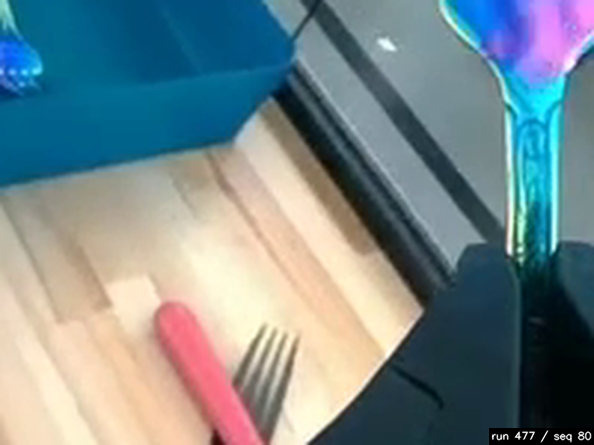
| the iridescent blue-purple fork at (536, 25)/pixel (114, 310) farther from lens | Pixel (114, 310). |
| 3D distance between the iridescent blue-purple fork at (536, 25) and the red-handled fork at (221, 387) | 357 millimetres. |
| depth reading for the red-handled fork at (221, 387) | 444 millimetres. |
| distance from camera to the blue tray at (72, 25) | 574 millimetres. |
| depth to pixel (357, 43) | 2136 millimetres. |
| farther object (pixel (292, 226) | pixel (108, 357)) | Pixel (292, 226). |
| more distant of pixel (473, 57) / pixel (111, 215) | Pixel (473, 57). |
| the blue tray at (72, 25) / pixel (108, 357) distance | 219 millimetres. |
